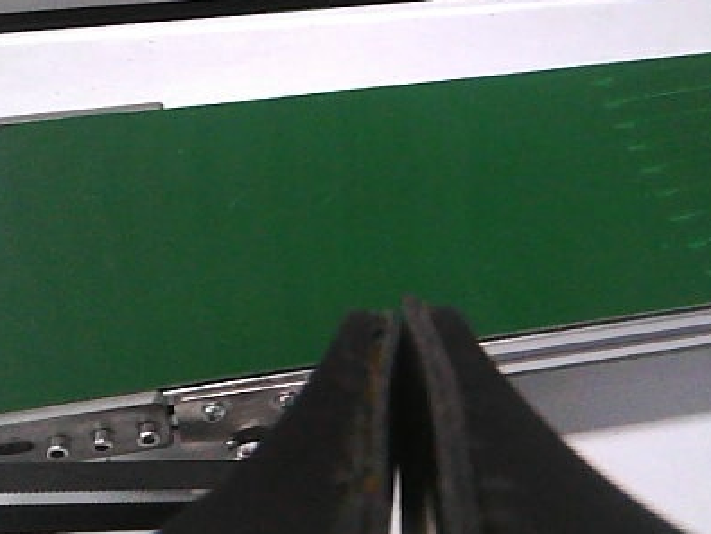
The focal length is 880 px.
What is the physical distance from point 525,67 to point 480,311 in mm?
257

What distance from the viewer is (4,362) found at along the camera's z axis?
1.030ft

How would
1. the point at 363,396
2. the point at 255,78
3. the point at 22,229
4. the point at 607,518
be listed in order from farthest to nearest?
the point at 255,78, the point at 22,229, the point at 363,396, the point at 607,518

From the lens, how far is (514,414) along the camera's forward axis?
0.09 meters

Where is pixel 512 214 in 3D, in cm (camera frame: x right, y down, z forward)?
(6.4, -2.1, 35.5)

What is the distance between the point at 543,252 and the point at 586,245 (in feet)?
0.06

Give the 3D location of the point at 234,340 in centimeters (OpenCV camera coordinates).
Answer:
(-4.2, 2.5, 31.8)

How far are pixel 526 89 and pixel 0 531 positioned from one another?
0.28 m

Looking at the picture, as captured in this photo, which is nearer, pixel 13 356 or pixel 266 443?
pixel 266 443

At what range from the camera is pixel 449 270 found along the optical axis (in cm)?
33.8

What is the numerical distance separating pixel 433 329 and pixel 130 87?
0.45m

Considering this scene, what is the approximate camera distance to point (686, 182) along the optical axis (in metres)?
0.36

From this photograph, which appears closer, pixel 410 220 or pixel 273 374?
pixel 273 374

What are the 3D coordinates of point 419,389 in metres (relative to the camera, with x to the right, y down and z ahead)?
(0.008, 0.014, 0.106)

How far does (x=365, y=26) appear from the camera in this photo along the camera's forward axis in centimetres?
56.4

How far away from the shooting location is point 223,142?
15.19 inches

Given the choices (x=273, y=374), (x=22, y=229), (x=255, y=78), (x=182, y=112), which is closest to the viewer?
(x=273, y=374)

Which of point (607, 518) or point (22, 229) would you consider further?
point (22, 229)

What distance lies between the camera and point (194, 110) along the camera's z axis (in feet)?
1.31

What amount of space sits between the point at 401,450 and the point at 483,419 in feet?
0.09

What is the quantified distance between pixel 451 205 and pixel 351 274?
0.05 m

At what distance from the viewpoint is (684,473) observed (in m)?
0.35

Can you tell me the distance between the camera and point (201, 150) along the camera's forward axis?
38.3cm
